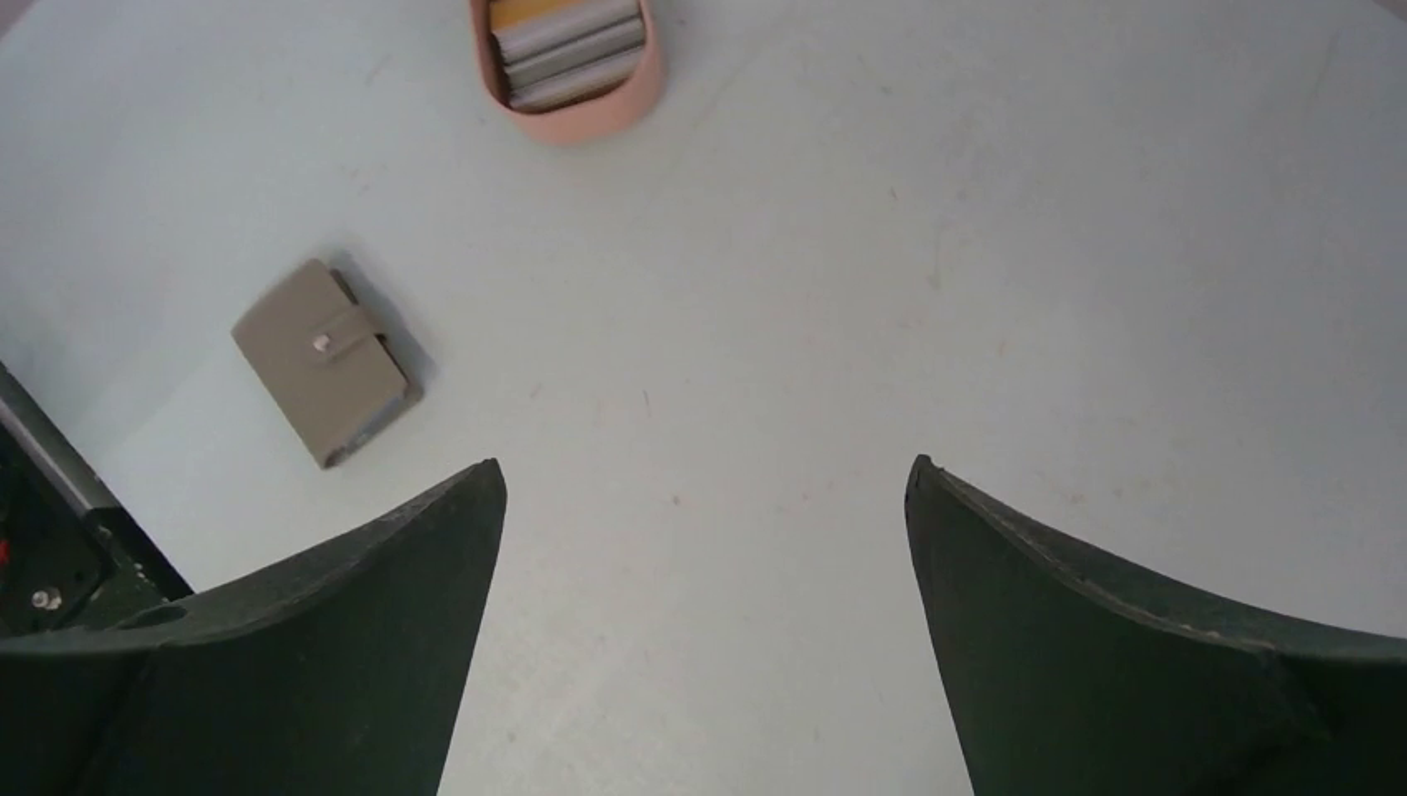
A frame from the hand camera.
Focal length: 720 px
Side to side, the width of the card holder at pixel (309,340) is about 7.8 cm.
The camera sees the card holder at pixel (309,340) at a depth of 41.8 cm.
The true length of the card holder at pixel (309,340), not its pixel size, is 10.9 cm.
